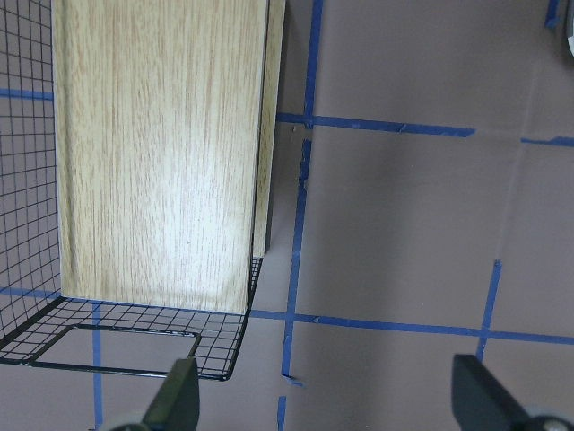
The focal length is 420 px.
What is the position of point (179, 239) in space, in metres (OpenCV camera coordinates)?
(-0.090, 0.018, 0.341)

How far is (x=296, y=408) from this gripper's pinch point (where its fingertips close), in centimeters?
42.9

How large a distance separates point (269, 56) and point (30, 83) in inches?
10.51

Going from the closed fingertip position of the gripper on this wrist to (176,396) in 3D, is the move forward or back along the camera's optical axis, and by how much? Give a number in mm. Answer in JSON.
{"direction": "back", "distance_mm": 39}

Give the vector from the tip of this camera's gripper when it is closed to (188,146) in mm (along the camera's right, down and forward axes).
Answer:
(-90, -112, 161)

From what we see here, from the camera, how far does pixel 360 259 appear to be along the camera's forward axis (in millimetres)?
497

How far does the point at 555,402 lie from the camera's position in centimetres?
53.7

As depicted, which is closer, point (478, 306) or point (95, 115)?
point (95, 115)

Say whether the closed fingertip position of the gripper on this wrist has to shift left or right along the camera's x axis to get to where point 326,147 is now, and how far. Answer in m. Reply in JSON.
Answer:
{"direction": "right", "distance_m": 0.029}

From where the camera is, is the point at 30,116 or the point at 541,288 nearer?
the point at 30,116

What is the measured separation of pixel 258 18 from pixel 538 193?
0.369 m

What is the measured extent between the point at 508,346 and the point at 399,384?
0.143 m

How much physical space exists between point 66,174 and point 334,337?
35.1 centimetres

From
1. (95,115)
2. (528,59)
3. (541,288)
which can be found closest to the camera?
(95,115)

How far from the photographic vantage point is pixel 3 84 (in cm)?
45.9

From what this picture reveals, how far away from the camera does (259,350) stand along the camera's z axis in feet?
1.726

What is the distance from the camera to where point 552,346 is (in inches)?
20.41

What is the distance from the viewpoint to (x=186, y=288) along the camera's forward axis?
0.365 metres

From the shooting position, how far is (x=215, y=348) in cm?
52.7

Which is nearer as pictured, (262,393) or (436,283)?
(436,283)

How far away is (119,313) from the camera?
20.28 inches

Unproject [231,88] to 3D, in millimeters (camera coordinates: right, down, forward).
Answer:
(-45, -101, 326)

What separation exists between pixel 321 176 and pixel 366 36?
156 millimetres

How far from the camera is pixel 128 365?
0.535 m

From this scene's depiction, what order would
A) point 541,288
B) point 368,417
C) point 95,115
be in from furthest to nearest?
point 368,417, point 541,288, point 95,115

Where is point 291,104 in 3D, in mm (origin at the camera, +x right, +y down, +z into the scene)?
(2, -124, 457)

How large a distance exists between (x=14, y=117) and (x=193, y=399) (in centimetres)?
45.9
